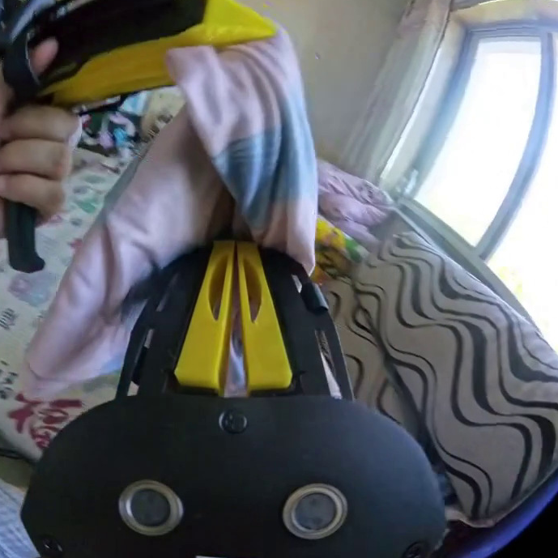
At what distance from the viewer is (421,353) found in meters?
0.577

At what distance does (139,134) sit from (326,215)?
1772 millimetres

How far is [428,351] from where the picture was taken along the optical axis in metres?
0.561

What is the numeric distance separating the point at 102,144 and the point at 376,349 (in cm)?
230.6

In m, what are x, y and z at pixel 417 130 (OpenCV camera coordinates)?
(0.983, -0.923, 1.184)

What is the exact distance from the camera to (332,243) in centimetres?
106.8

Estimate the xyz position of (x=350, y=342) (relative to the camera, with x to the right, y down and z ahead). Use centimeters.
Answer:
(26.1, 23.2, 80.7)

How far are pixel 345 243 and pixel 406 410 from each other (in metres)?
0.761

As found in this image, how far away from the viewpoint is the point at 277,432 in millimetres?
48

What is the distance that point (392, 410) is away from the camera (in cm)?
57.7

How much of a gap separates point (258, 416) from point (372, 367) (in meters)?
0.769

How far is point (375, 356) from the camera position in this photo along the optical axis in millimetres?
722

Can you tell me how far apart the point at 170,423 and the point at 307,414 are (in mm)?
33

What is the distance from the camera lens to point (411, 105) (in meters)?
1.104

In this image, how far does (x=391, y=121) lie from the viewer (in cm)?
122.9

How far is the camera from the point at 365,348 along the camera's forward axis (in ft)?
2.499

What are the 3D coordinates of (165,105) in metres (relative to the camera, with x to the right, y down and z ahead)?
(-0.947, -1.513, 1.438)

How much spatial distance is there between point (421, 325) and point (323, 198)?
743mm
